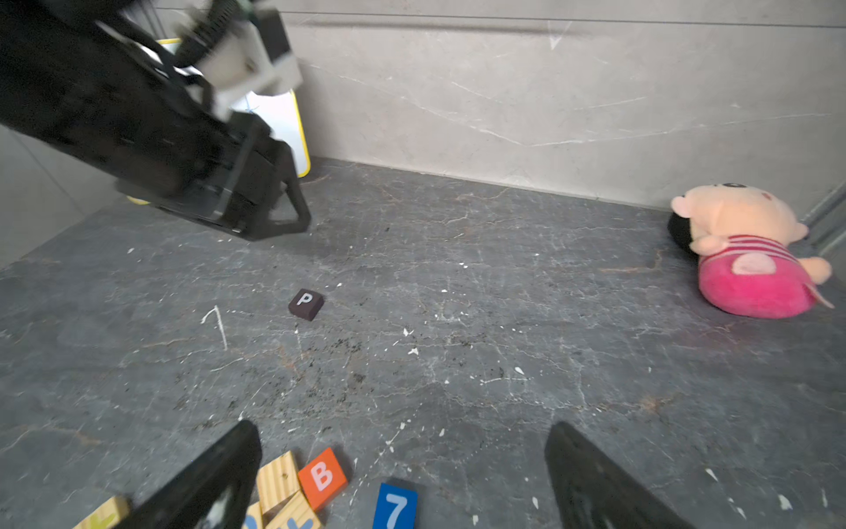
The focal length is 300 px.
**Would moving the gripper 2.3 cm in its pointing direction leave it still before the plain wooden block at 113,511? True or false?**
true

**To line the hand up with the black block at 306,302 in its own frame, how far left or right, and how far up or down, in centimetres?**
left 12.2 cm and down 10.7 cm

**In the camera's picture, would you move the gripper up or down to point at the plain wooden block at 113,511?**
down

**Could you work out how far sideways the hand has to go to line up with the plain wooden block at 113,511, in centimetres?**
left 22.5 cm

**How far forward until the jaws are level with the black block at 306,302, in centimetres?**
roughly 23.3 cm

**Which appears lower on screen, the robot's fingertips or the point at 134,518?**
the point at 134,518

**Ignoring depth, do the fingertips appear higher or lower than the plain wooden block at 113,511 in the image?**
higher

